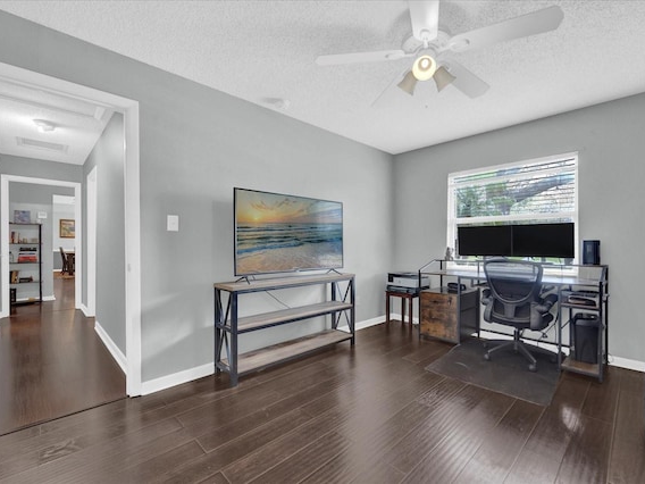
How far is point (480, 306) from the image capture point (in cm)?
390

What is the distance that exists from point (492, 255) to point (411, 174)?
5.49 ft

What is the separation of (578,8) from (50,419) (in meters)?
4.17

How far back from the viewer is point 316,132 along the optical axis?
3.79 m

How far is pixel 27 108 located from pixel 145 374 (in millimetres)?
2859

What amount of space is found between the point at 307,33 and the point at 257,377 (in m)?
2.68

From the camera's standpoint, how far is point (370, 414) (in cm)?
218

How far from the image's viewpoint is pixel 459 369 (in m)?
2.87

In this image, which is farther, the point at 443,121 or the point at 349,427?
the point at 443,121

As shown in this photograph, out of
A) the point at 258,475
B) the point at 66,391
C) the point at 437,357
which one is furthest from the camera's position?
the point at 437,357

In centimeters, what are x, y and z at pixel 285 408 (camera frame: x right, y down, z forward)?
(-26, 118, 227)

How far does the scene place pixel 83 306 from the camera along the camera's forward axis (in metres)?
5.61

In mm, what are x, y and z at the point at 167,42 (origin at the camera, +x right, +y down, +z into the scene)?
(-1071, -1386, 2274)

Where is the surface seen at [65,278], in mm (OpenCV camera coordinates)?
(-7362, 1059, 9555)

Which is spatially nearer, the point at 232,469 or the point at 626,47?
the point at 232,469

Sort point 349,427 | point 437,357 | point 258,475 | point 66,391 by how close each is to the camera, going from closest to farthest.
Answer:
point 258,475
point 349,427
point 66,391
point 437,357

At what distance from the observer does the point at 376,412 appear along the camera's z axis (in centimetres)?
219

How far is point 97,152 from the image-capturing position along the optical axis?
168 inches

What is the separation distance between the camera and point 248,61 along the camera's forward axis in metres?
2.48

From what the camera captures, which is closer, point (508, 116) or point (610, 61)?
point (610, 61)

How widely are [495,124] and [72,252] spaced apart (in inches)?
476

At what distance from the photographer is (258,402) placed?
7.75 ft

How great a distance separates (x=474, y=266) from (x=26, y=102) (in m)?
5.05
